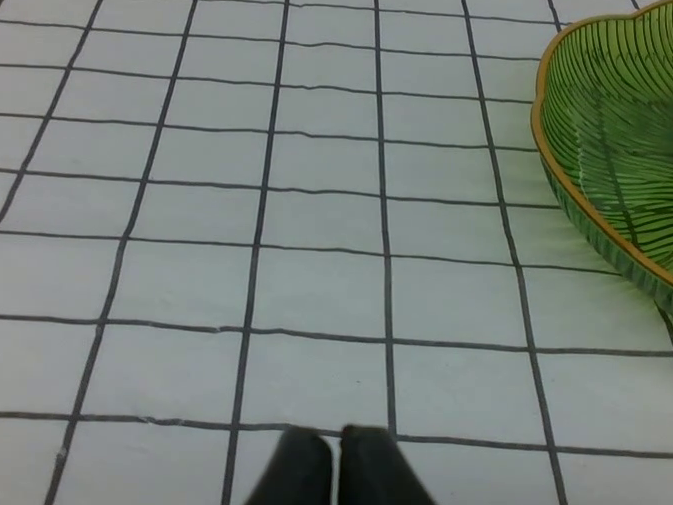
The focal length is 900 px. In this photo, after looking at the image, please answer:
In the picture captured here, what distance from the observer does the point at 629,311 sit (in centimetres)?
32.7

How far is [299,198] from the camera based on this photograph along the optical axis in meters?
0.356

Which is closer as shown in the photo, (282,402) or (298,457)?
(298,457)

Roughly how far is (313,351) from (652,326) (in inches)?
4.82

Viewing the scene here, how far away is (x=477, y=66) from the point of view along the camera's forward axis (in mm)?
444

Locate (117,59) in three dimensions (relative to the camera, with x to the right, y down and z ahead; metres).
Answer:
(-0.102, -0.090, 0.421)

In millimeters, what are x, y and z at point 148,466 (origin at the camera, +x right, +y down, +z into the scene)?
(-54, 61, 256)

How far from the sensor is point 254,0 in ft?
1.571

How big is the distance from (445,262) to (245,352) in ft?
0.286

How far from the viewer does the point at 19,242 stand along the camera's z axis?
0.321 meters

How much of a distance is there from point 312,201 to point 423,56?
0.132 meters

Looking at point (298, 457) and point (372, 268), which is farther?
point (372, 268)

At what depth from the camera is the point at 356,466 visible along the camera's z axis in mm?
104

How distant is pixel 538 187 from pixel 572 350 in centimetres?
9.1

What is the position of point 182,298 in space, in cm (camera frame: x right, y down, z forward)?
(-5.3, 1.6, 30.8)

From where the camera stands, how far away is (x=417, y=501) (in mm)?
92

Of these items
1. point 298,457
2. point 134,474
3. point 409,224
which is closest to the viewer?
point 298,457

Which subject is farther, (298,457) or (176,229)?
(176,229)

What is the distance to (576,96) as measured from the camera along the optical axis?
385 millimetres

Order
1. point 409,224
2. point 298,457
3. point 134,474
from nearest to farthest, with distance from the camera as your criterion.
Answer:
point 298,457 → point 134,474 → point 409,224

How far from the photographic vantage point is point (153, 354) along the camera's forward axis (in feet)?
0.946

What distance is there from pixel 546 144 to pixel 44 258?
184 millimetres
